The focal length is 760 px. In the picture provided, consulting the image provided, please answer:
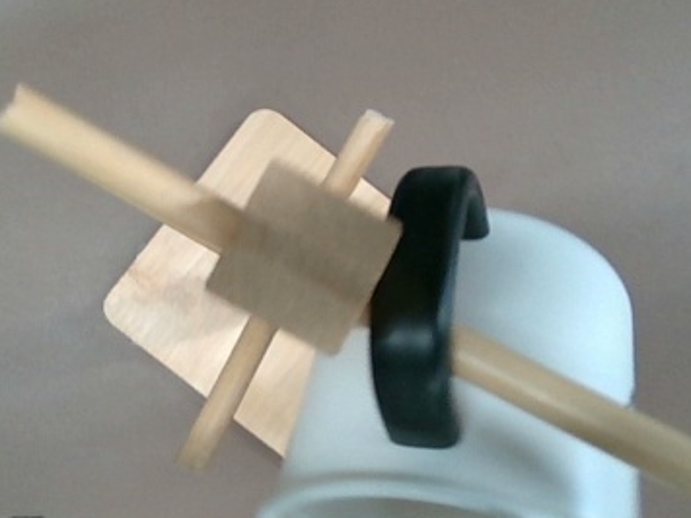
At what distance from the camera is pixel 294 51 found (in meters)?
0.470

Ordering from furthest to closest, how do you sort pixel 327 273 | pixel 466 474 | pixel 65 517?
1. pixel 65 517
2. pixel 466 474
3. pixel 327 273

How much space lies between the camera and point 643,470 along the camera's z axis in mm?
138

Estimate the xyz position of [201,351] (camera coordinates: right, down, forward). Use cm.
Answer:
(-8.7, 5.6, 44.8)

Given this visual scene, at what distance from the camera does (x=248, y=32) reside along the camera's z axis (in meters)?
0.469

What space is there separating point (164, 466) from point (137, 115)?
21.5cm

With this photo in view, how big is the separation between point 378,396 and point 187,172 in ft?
1.119

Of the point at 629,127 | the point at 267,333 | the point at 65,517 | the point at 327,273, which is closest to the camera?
the point at 327,273

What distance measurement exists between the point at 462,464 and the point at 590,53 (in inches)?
15.35

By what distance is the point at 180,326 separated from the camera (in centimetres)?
44.8

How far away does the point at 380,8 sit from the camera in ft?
1.562

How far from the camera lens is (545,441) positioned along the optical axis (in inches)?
6.59

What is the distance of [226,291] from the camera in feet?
0.399

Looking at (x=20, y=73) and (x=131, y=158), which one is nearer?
(x=131, y=158)

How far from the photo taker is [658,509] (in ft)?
1.556

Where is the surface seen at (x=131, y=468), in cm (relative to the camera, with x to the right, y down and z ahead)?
(-13.0, 12.7, 45.0)

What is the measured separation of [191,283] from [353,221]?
0.341 meters

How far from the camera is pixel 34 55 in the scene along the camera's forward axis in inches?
18.01

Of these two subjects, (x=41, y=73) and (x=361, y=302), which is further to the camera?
(x=41, y=73)

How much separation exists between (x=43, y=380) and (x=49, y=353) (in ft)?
0.055

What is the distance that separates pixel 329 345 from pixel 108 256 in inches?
14.31

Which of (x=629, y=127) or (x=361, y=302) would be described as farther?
(x=629, y=127)

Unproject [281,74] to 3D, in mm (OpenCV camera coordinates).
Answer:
(-40, -114, 469)
